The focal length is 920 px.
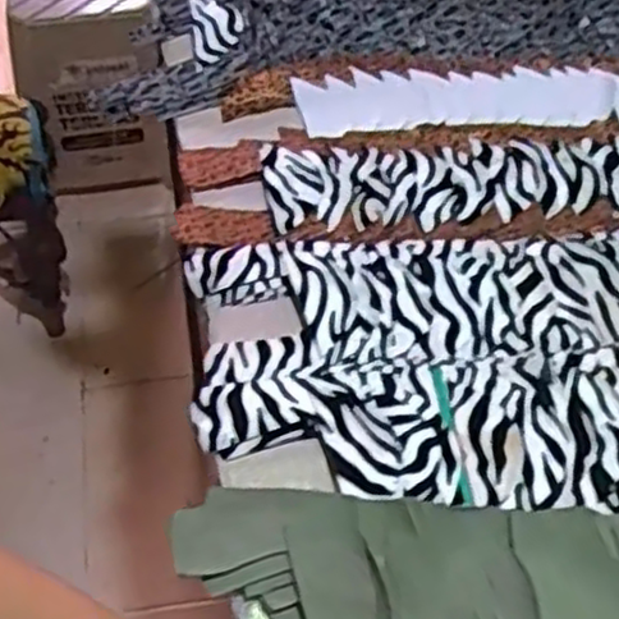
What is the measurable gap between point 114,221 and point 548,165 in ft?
3.972

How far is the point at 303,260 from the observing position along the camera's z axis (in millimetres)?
782

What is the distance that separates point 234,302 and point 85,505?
0.947 meters

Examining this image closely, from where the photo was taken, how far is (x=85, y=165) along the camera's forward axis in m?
1.885

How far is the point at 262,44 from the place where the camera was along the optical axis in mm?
988

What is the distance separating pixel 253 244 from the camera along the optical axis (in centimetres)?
79.7

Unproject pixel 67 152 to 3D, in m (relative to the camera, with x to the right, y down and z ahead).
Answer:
(-0.494, -0.320, 1.849)

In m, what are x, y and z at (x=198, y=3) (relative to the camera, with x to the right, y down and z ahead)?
(-0.120, -0.332, 0.987)

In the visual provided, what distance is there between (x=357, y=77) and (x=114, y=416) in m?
0.875

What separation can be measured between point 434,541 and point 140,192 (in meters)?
1.454

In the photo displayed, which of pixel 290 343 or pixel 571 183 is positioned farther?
pixel 571 183

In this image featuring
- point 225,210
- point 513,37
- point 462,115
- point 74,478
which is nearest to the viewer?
point 225,210

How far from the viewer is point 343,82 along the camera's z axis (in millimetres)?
955

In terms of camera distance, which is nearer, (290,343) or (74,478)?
(290,343)

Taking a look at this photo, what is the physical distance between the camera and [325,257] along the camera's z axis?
2.567 feet

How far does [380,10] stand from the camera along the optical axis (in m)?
1.037

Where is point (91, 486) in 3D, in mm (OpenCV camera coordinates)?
(-379, 308, 1587)

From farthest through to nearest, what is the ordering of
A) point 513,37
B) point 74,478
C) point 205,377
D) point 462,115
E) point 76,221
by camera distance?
point 76,221 > point 74,478 > point 513,37 > point 462,115 > point 205,377

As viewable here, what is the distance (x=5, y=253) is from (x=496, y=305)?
124.0 cm

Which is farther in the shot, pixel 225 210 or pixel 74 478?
pixel 74 478

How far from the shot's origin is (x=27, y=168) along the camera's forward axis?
1468 mm

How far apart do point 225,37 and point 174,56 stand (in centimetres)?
6.7

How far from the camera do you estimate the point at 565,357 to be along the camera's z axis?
725 millimetres
